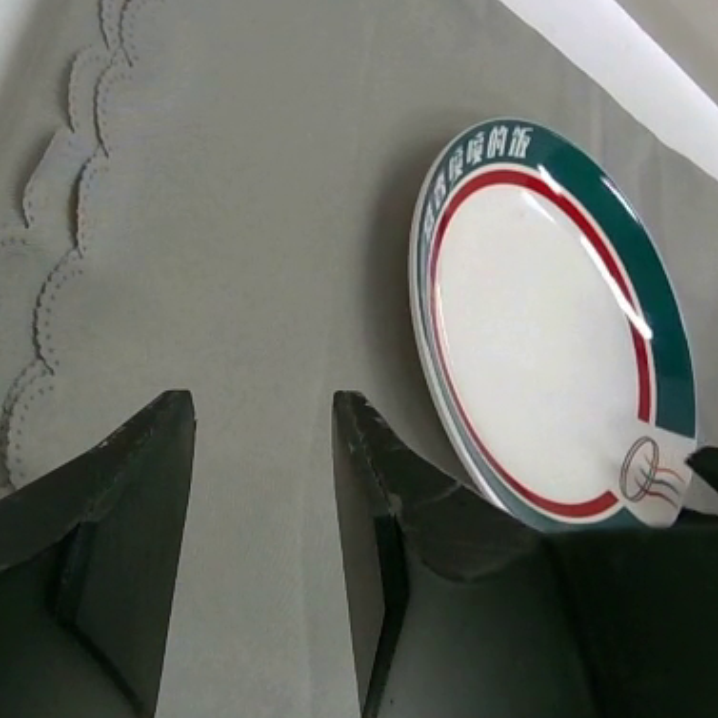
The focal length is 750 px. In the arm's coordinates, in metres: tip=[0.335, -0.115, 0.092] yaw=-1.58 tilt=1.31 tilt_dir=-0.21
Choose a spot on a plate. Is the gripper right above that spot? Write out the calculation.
Plate: at (553, 345)
Spot straight below the gripper: (111, 467)
Gap right in the picture ≈ 0.204 m
Gap up in the picture ≈ 0.074 m
Picture right, in the arm's axes = (cos(yaw), sin(yaw)) = (cos(-1.58), sin(-1.58)) = (-0.009, -1.000)
Picture up, in the arm's axes = (-sin(yaw), cos(yaw)) = (1.000, -0.009)
Move = gap right × picture right + gap up × picture up = 0.204 × (-0.009, -1.000) + 0.074 × (1.000, -0.009) = (0.072, -0.205) m
Goal = tip + move = (0.335, -0.115) + (0.072, -0.205) = (0.407, -0.320) m
Distance to move = √(0.072² + (-0.205)²) = 0.217 m
Lined up (within 0.02 m)? 0.217 ≥ 0.02, so no
